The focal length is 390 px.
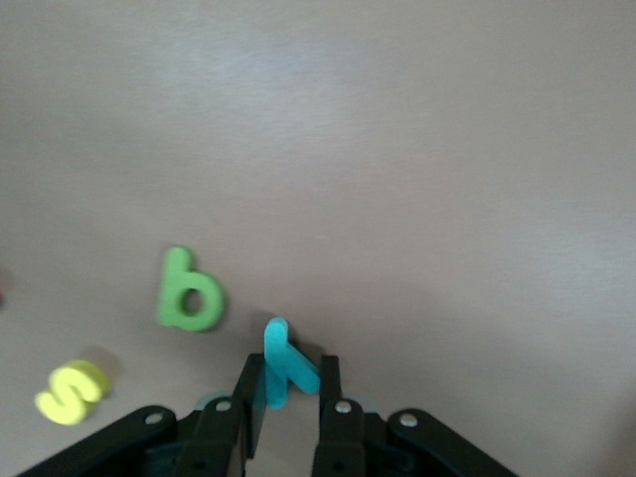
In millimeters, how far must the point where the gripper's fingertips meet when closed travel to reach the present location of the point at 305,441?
28

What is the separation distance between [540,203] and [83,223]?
0.625 ft

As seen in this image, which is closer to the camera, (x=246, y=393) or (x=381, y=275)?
(x=246, y=393)

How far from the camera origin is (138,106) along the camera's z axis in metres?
0.16

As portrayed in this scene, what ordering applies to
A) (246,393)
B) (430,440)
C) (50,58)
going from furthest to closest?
(50,58), (246,393), (430,440)

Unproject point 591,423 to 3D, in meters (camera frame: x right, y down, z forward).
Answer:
(0.117, 0.079, 0.164)

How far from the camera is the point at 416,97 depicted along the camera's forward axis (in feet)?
0.51

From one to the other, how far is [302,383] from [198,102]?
0.12 m

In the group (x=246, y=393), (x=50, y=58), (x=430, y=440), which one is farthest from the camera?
(x=50, y=58)

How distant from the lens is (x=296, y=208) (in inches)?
6.27

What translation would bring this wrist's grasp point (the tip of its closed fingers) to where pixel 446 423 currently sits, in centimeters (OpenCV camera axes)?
(6.5, 2.0, 0.1)

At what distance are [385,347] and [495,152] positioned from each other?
3.67 inches

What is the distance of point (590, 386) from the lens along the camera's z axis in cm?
16.3

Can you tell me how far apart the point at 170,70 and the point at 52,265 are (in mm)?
96

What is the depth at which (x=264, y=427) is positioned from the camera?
0.539 feet

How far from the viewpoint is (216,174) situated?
15.8 cm

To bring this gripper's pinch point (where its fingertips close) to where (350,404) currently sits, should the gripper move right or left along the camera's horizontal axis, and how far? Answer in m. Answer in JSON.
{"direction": "right", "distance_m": 0.020}

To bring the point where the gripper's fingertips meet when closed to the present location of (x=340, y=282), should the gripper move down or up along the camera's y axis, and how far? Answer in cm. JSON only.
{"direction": "up", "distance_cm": 4.2}

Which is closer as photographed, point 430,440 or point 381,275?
point 430,440

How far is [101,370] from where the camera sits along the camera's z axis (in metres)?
0.16

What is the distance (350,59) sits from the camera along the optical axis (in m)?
0.16

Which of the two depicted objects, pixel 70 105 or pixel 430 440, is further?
pixel 70 105

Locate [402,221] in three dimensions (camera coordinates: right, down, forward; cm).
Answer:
(3.4, -0.8, 16.0)

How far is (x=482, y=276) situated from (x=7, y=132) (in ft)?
0.68

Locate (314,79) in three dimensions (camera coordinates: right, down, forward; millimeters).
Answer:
(-2, -65, 156)

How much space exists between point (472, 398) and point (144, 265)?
0.15 meters

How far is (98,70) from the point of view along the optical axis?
0.511ft
